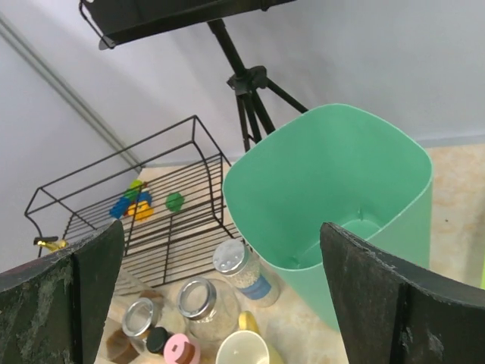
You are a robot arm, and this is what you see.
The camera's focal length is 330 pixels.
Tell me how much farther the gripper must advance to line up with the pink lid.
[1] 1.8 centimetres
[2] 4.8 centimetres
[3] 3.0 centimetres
[2]

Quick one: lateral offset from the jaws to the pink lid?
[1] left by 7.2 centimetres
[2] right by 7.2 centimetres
[1]

